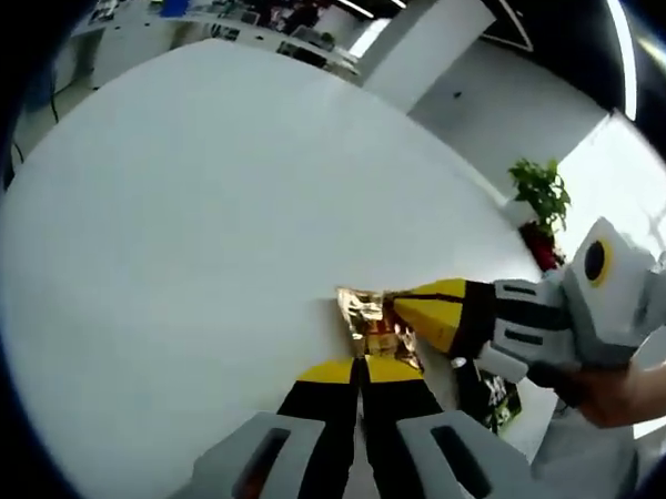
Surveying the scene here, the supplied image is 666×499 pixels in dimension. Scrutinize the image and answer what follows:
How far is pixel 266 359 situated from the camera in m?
0.101

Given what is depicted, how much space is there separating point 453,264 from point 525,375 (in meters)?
0.183

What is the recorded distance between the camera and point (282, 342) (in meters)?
0.110

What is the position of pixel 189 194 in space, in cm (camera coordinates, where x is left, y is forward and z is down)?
(9.6, 13.2, -3.7)

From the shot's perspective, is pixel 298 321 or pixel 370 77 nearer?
pixel 298 321

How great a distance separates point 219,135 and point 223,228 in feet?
0.372

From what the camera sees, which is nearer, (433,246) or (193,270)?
(193,270)

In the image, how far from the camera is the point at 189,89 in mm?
210

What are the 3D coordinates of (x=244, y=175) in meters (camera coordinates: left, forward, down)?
(0.069, 0.168, -0.057)

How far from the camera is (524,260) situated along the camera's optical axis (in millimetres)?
576

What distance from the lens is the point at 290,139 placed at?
0.236 meters

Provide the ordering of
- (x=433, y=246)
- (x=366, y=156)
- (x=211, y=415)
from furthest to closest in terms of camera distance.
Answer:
(x=366, y=156) → (x=433, y=246) → (x=211, y=415)

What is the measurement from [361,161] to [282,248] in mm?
197

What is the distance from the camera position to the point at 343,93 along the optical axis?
0.546m

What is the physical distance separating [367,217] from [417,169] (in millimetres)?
265

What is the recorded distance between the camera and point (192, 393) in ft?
0.241

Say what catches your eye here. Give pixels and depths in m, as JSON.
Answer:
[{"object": "white table", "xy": [197, 205], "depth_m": 0.131}, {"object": "dark sachet", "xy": [496, 397], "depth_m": 0.146}, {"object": "potted plant", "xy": [541, 190], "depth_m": 0.674}, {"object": "crinkled gold foil packet", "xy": [370, 324], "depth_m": 0.133}]

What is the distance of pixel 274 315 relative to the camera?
0.385 feet
